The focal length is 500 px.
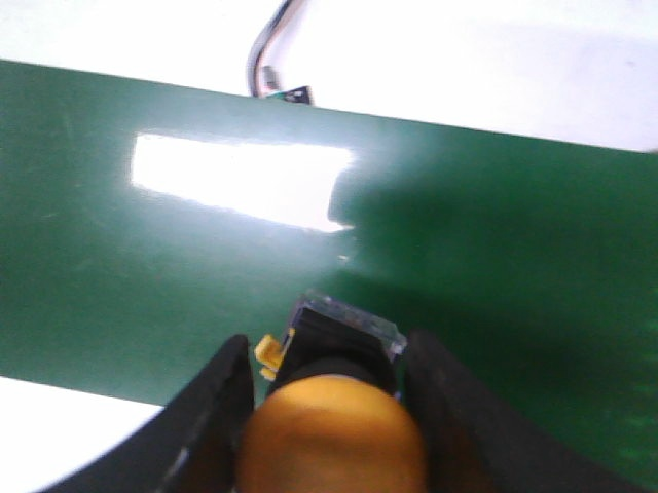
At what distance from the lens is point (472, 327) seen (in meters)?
0.23

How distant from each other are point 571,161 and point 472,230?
0.05 m

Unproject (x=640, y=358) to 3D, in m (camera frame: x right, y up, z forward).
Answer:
(0.135, -0.054, 0.220)

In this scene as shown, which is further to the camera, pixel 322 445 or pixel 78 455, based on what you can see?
pixel 78 455

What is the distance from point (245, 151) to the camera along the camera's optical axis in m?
0.23

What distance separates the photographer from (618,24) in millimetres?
280

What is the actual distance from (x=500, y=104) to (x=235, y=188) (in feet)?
0.52

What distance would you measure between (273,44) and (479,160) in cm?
14.8

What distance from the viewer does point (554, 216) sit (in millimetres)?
220

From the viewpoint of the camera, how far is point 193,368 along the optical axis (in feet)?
0.78

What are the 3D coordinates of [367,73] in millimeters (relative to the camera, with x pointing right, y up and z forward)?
(24, 94, 295)

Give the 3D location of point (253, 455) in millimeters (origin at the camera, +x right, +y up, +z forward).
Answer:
(-12, -37, 85)

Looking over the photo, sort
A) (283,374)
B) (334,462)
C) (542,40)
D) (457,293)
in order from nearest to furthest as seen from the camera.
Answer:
(334,462) → (283,374) → (457,293) → (542,40)

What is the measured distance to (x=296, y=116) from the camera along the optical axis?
0.23 m

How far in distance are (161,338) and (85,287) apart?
0.144 ft

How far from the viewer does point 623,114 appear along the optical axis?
28.3 centimetres

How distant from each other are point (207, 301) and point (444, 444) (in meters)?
0.17

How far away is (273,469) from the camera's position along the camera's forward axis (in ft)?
0.27

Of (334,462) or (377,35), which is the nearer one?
(334,462)

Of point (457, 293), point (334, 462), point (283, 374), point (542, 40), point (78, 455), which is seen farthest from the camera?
point (78, 455)

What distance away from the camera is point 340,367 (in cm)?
10.5

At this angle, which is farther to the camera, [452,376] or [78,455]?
[78,455]

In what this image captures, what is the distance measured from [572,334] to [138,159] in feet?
0.69
